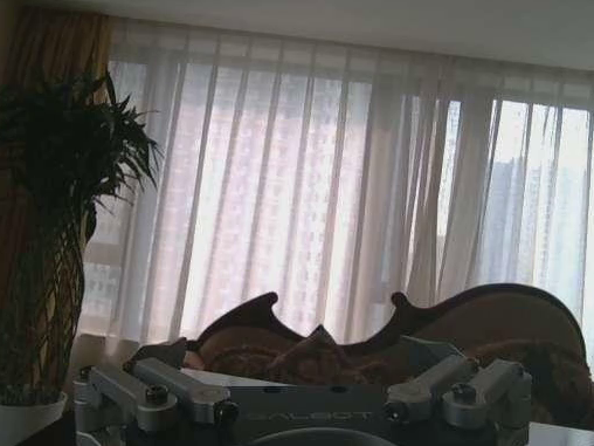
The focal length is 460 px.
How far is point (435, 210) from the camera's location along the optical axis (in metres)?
2.624

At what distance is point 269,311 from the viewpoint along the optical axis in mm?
1983

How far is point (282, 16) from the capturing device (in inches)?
92.10

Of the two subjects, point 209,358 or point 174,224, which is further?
point 174,224

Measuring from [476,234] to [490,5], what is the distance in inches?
46.64

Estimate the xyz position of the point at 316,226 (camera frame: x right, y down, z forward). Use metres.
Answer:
(0.107, 0.021, 2.606)

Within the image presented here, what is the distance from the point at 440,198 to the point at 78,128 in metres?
1.894

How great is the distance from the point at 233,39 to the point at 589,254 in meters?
2.351

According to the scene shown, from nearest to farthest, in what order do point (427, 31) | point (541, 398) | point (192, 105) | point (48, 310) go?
point (541, 398)
point (48, 310)
point (427, 31)
point (192, 105)

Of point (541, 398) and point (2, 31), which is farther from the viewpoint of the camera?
point (2, 31)

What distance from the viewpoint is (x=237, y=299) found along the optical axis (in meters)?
2.543

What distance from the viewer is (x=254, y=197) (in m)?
2.616

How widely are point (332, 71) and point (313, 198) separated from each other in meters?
0.743

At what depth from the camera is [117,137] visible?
1.876 metres

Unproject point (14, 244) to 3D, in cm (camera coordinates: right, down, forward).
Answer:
(-152.7, 11.3, 239.3)

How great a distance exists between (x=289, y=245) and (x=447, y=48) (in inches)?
52.38

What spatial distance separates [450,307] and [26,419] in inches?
69.06

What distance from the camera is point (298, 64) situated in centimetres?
270.0

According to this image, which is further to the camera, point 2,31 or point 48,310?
point 2,31

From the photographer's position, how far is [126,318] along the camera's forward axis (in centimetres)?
253.6

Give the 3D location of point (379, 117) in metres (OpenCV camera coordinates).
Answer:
(0.467, -0.598, 2.677)

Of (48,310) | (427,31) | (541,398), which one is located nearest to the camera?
(541,398)

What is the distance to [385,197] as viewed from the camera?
263.0cm
